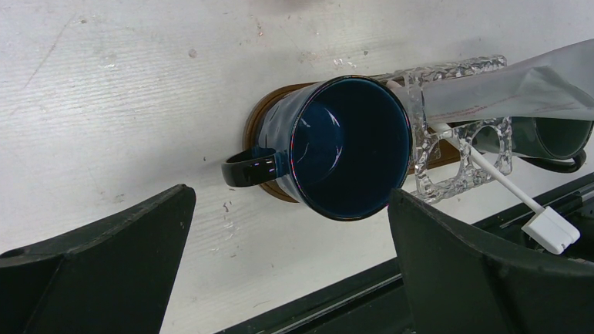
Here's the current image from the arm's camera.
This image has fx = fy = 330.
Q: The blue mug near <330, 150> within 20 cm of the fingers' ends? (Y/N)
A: Y
